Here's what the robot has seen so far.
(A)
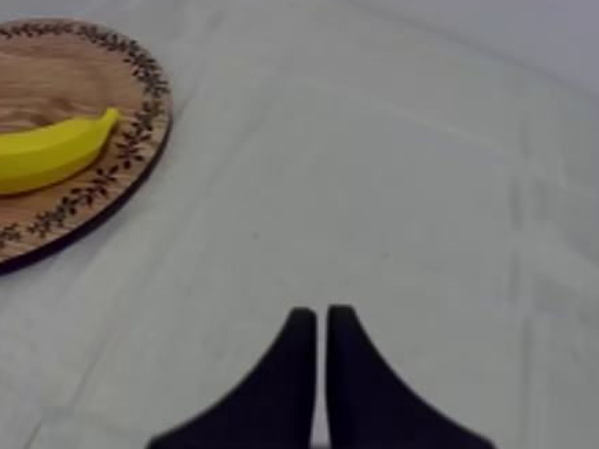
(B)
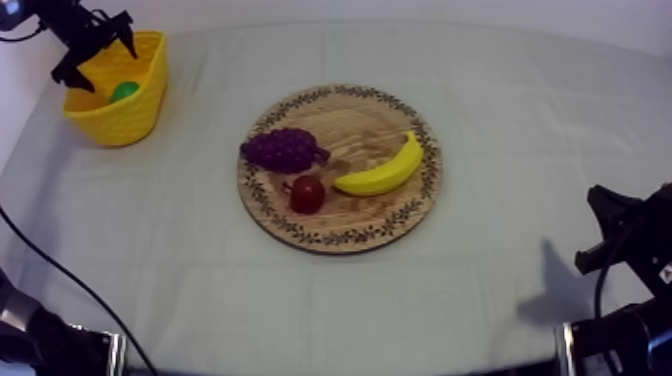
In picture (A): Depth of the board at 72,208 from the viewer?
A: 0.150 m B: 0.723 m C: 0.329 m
C: 0.329 m
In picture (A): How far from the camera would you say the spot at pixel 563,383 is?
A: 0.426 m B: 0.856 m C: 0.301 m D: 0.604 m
C: 0.301 m
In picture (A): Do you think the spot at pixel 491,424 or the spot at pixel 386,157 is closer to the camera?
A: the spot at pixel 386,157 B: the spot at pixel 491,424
B: the spot at pixel 491,424
